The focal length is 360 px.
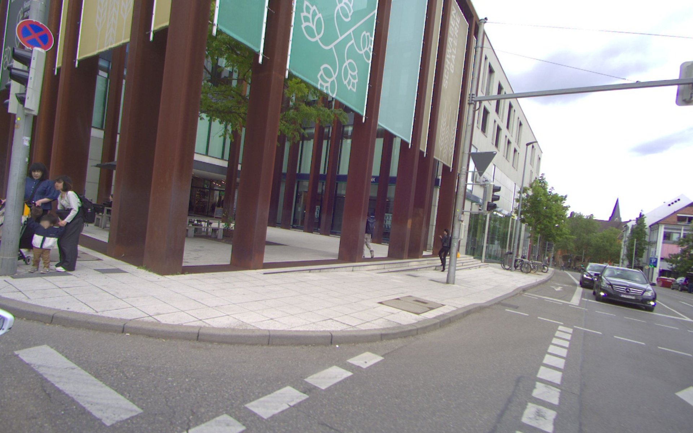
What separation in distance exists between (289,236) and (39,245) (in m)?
15.6

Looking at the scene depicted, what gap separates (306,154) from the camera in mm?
30456

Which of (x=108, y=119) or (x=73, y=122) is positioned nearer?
(x=73, y=122)

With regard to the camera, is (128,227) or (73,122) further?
(73,122)

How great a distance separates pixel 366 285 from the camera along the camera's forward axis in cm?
836

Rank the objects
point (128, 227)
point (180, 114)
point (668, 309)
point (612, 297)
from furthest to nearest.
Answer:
point (668, 309) > point (612, 297) > point (128, 227) > point (180, 114)

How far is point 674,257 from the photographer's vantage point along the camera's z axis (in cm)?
5922

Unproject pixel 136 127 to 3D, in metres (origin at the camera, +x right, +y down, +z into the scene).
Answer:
(-4.51, -2.03, 7.61)

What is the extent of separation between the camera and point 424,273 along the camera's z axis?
1311cm

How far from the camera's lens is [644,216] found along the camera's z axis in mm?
77469

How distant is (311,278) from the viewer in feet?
27.2

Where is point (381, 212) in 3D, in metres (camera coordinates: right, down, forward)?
(2.19, -0.87, 23.32)

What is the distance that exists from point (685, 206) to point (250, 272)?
9803 cm

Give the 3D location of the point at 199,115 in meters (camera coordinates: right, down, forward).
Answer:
(-2.79, -2.01, 6.71)

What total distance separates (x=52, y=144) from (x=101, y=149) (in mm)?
11241

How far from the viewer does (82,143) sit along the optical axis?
10163 millimetres

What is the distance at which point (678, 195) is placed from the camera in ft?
245

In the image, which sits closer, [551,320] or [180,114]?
[180,114]

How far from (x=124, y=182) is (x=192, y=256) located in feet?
7.59

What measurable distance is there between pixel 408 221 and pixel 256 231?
26.3 feet

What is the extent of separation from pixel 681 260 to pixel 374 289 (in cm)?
7199

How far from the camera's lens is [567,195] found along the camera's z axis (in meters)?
42.6

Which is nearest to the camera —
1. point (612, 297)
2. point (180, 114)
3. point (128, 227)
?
point (180, 114)
